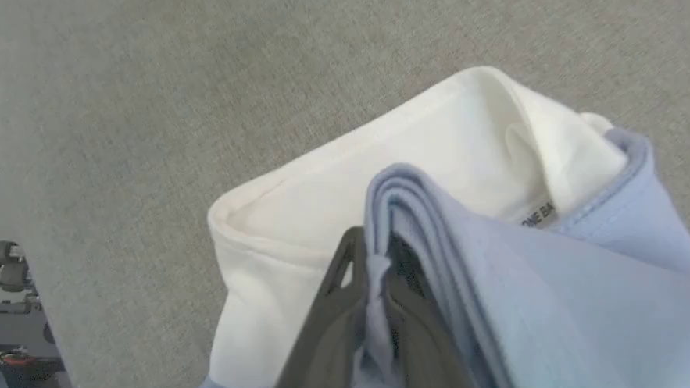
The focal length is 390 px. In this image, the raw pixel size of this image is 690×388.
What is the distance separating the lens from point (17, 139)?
192mm

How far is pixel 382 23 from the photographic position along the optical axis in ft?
0.566

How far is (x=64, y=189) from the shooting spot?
0.589 ft

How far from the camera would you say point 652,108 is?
0.150m

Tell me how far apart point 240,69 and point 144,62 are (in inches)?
1.88

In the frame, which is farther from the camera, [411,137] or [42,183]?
[42,183]

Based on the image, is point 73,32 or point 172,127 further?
point 73,32

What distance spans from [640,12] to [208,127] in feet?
0.648

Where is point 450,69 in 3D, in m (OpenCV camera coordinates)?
(0.045, -0.052, 0.162)

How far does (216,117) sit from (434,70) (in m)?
0.096

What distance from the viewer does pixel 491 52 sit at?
0.536ft

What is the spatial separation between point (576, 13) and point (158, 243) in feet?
0.677

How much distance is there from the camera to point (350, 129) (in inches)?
6.31

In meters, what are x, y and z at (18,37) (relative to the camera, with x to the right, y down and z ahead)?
(-0.169, -0.081, 0.203)

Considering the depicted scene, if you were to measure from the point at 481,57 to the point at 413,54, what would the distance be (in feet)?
0.095

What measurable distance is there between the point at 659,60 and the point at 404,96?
0.110 m

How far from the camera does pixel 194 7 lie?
188 millimetres

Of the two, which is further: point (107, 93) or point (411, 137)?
point (107, 93)

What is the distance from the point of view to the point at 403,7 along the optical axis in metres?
0.174

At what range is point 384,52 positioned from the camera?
0.168 metres

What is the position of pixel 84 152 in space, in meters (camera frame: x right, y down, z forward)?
(-0.118, -0.019, 0.180)
